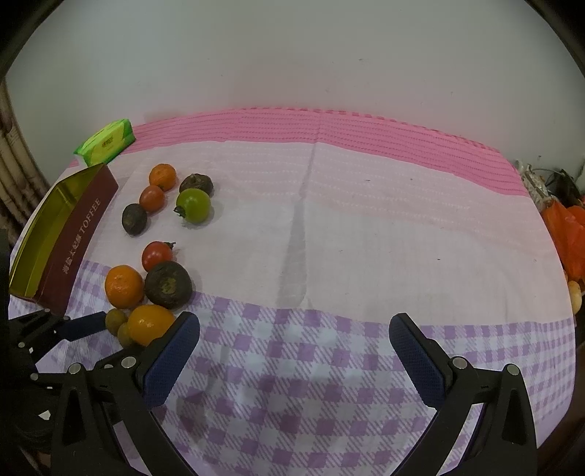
Q: Which is the more distant of the spot at (272,181) and the spot at (273,311)?
A: I think the spot at (272,181).
Q: Check whether the distance from the camera to the spot at (308,231) exceeds 12 cm. Return a boolean.
A: True
Q: What's the z-distance of the spot at (197,149) from the camera?
A: Roughly 31.4 cm from the viewpoint.
